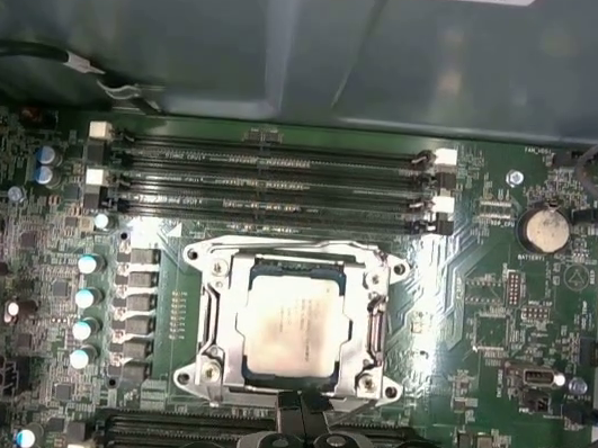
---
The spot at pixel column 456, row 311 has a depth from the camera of 0.209 meters.
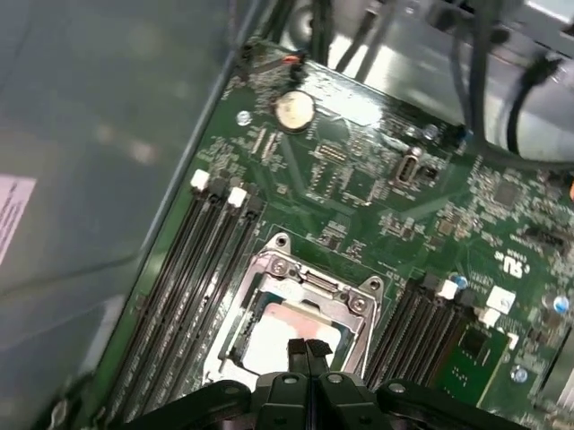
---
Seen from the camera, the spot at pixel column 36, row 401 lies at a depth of 0.157 meters.
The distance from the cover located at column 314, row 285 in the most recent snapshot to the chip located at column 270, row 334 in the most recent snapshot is 0.034 meters.
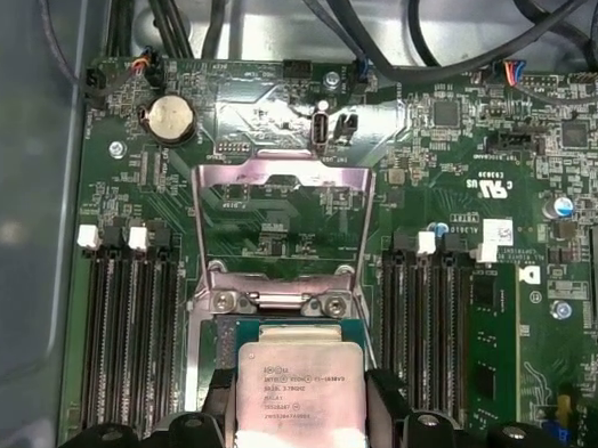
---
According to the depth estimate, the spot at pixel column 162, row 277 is 0.189 meters from the camera.
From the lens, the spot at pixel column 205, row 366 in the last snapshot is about 0.187 meters away.
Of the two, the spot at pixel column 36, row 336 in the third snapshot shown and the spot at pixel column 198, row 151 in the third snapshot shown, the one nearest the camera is the spot at pixel column 36, row 336 in the third snapshot shown.
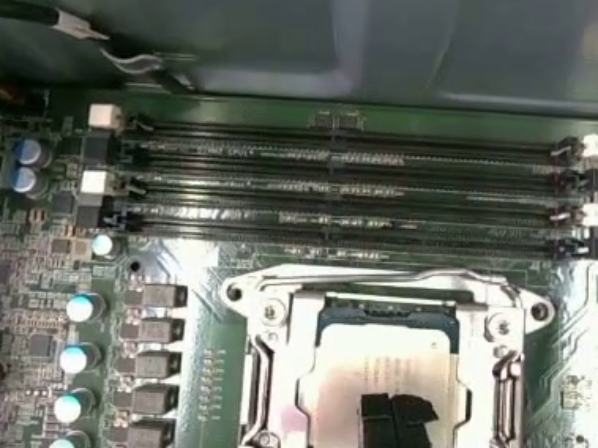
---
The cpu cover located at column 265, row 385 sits 0.190 meters from the camera.
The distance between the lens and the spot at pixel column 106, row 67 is 0.192 meters.
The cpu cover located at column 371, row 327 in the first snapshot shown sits 0.198 meters from the camera.
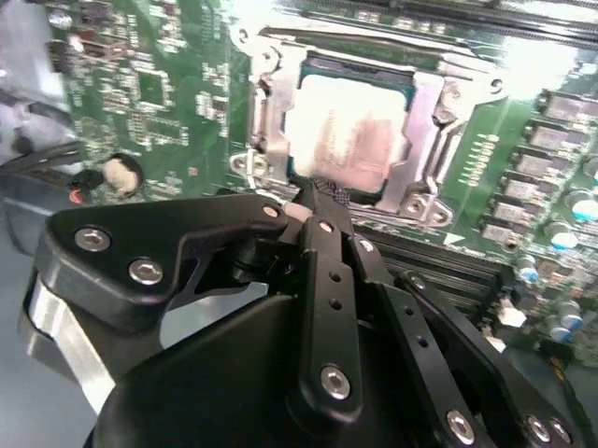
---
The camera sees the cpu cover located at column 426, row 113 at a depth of 0.133 meters.
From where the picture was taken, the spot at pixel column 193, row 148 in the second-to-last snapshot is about 0.201 meters away.
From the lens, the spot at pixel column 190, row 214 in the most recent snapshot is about 0.092 meters away.
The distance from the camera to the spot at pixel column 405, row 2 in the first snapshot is 0.113 meters.
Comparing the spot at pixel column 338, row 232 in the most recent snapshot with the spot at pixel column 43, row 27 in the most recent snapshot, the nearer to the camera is the spot at pixel column 338, row 232 in the most recent snapshot.
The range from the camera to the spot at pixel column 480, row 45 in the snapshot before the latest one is 0.151 meters.
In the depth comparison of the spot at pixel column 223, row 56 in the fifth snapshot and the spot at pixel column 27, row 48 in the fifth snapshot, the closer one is the spot at pixel column 223, row 56 in the fifth snapshot.
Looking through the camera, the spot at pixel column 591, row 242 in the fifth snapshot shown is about 0.146 meters away.
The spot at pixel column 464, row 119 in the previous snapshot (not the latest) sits 0.195 meters from the camera.
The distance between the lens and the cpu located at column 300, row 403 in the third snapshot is 0.153 meters.
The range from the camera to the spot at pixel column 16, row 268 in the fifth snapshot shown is 0.193 meters.
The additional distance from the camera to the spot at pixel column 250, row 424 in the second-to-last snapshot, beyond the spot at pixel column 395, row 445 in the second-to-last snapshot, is 0.059 meters.
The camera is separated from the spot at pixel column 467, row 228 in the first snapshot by 0.212 meters.
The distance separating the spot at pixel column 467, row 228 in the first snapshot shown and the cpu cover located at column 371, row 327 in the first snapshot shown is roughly 0.065 meters.
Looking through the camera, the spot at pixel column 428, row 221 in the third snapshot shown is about 0.201 meters away.
